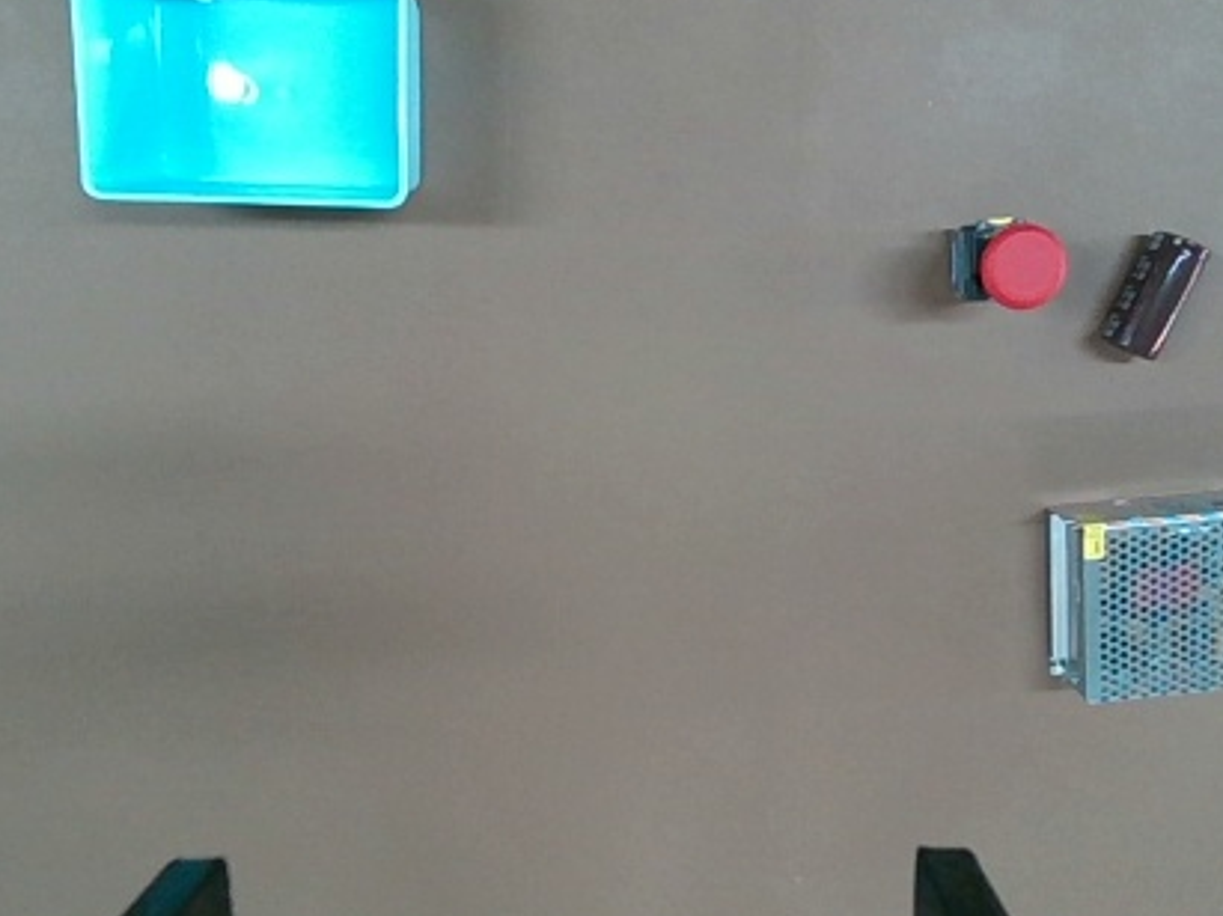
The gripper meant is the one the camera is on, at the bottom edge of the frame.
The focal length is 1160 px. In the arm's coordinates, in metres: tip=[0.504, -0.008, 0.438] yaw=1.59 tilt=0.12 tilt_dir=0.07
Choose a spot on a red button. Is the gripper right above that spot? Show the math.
Red button: at (1022, 266)
Spot straight below the gripper: (625, 385)
Error right in the picture ≈ 0.181 m
Error up in the picture ≈ 0.062 m
Picture right, in the arm's axes = (cos(yaw), sin(yaw)) = (cos(1.59), sin(1.59)) = (-0.019, 1.000)
Picture up, in the arm's axes = (-sin(yaw), cos(yaw)) = (-1.000, -0.019)
Move = error right × picture right + error up × picture up = 0.181 × (-0.019, 1.000) + 0.062 × (-1.000, -0.019) = (-0.065, 0.180) m
Goal = tip + move = (0.504, -0.008) + (-0.065, 0.180) = (0.439, 0.172) m
Length of the move = √((-0.065)² + 0.180²) = 0.191 m
Lined up (within 0.02 m)? 0.191 ≥ 0.02, so no
